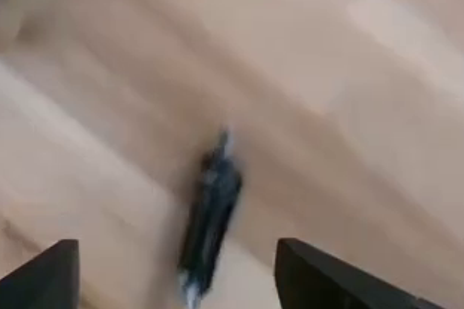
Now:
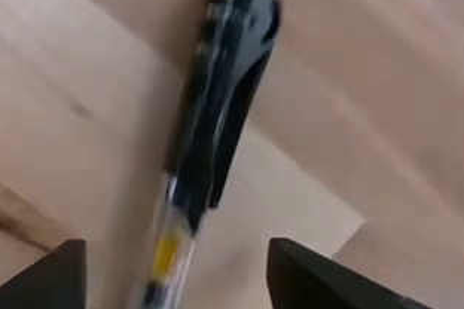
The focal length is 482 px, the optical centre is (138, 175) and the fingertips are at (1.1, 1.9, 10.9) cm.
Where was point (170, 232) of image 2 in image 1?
out of view
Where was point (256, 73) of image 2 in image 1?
[230, 210]
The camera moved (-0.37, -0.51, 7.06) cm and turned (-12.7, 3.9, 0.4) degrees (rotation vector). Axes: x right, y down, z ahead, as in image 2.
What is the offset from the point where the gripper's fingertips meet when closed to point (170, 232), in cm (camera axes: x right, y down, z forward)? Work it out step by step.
In image 1: out of view, so can't triangulate
Depth by eye ≈ 10.5 cm
Right of the camera = (x − centre x) × depth ÷ focal length = (170 − 138) × 10.5 ÷ 482 = 0.7 cm
Down from the camera = (y − centre y) × depth ÷ focal length = (232 − 175) × 10.5 ÷ 482 = 1.2 cm
From the fingertips = (right, down, depth) − fingertips = (0.7, 1.2, 10.5) − (1.1, 1.9, 10.9) = (-0.4, -0.7, -0.4) cm
Would the fingertips close on that exact spot? yes
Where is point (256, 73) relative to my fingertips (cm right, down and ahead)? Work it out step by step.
In image 1: (230, 210)
Lens distortion: small
Without the rotation = (230, 210) rotated by (12.7, -3.9, -0.4) degrees = (197, 102)
Parallax in x = 197 − 256 = -59 px
Pixels from centre = 197 − 138 = 59 px
Depth = (focal length × move right − pixels from centre × move ahead) ÷ parallax = (482 × (-0.37) − 59 × 7.06) ÷ (-59) = (-178.34 − 416.54) ÷ (-59) = -594.88 ÷ (-59) = 10.1 cm
Right of the camera = (x − centre x) × depth ÷ focal length = (256 − 138) × 10.1 ÷ 482 = 2.5 cm
Down from the camera = (y − centre y) × depth ÷ focal length = (73 − 175) × 10.1 ÷ 482 = -2.1 cm
From the fingertips = (right, down, depth) − fingertips = (2.5, -2.1, 10.1) − (1.1, 1.9, 10.9) = (1.4, -4.0, -0.8) cm
Would the fingertips close on that exact spot? no
